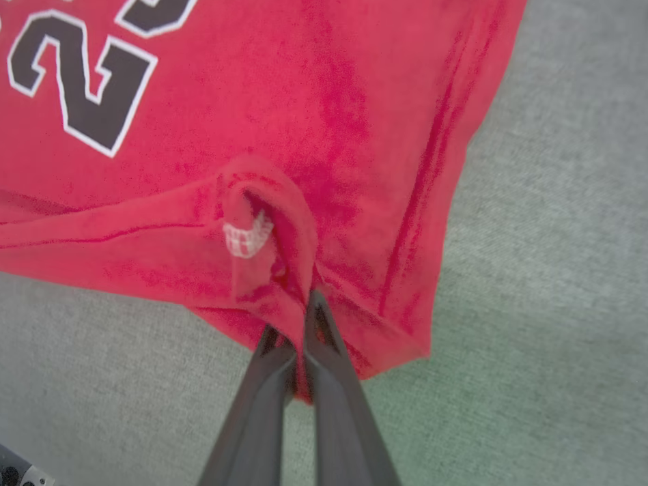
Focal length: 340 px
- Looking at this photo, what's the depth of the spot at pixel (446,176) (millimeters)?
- Its depth is about 121 millimeters.
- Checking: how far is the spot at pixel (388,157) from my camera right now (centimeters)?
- Roughly 12.0 centimeters from the viewpoint.
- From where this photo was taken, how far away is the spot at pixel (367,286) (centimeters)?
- Roughly 11.8 centimeters from the viewpoint.
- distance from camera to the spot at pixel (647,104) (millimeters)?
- Depth: 123 millimeters.
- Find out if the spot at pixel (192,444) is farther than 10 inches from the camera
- no
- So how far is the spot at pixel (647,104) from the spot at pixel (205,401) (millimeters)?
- Looks like 194 millimeters.
